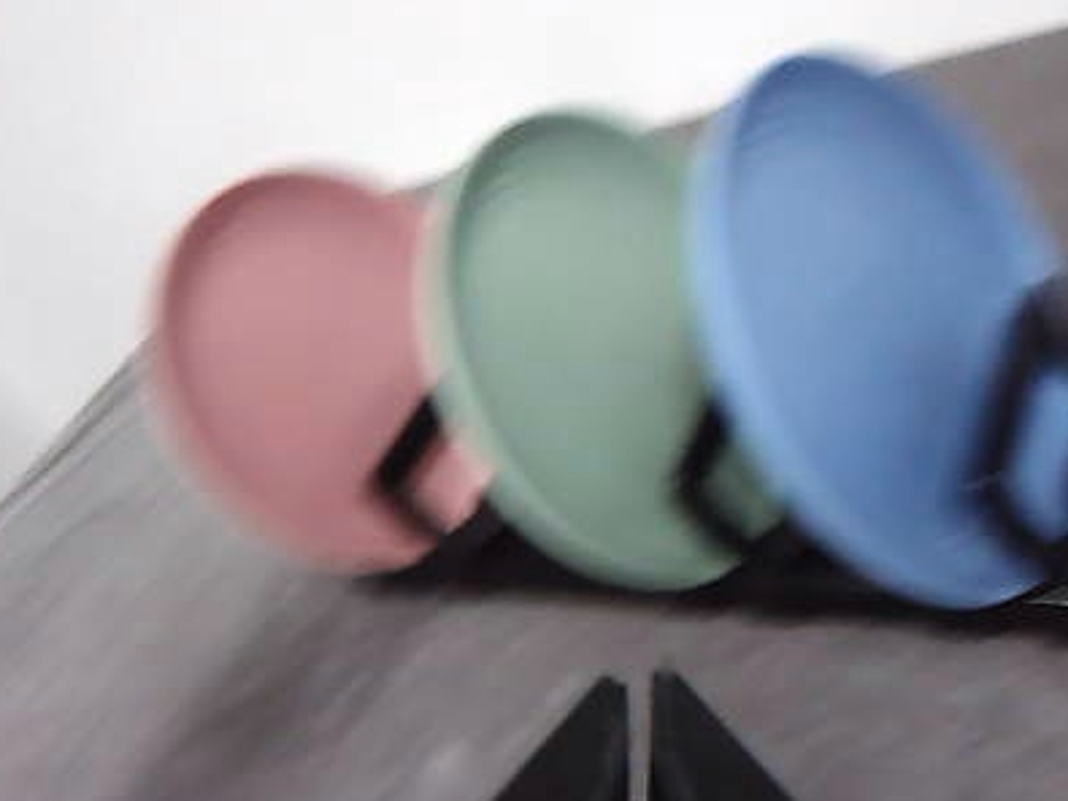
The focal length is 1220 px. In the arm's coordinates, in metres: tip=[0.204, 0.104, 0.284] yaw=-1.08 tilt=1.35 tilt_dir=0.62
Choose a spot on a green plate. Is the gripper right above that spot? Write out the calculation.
Green plate: pixel (552, 290)
Going straight down, the gripper lands: below the picture
Gap right in the picture ≈ -0.098 m
Gap up in the picture ≈ 0.335 m
Picture right, in the arm's axes = (cos(yaw), sin(yaw)) = (cos(-1.08), sin(-1.08)) = (0.471, -0.882)
Picture up, in the arm's axes = (-sin(yaw), cos(yaw)) = (0.882, 0.471)
Move = gap right · picture right + gap up · picture up = -0.098 · (0.471, -0.882) + 0.335 · (0.882, 0.471) = (0.249, 0.244) m
Goal = tip + move = (0.204, 0.104) + (0.249, 0.244) = (0.453, 0.348) m
Distance to move = √(0.249² + 0.244²) = 0.349 m
Lined up (within 0.02 m)? 0.349 ≥ 0.02, so no
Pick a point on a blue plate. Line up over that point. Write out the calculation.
Blue plate: pixel (866, 250)
Going straight down, the gripper lands: below the picture
Gap right in the picture ≈ 0.018 m
Gap up in the picture ≈ 0.314 m
Picture right, in the arm's axes = (cos(yaw), sin(yaw)) = (cos(-1.08), sin(-1.08)) = (0.471, -0.882)
Picture up, in the arm's axes = (-sin(yaw), cos(yaw)) = (0.882, 0.471)
Move = gap right · picture right + gap up · picture up = 0.018 · (0.471, -0.882) + 0.314 · (0.882, 0.471) = (0.285, 0.132) m
Goal = tip + move = (0.204, 0.104) + (0.285, 0.132) = (0.489, 0.236) m
Distance to move = √(0.285² + 0.132²) = 0.314 m
Lined up before the move (within 0.02 m)? 0.314 ≥ 0.02, so no
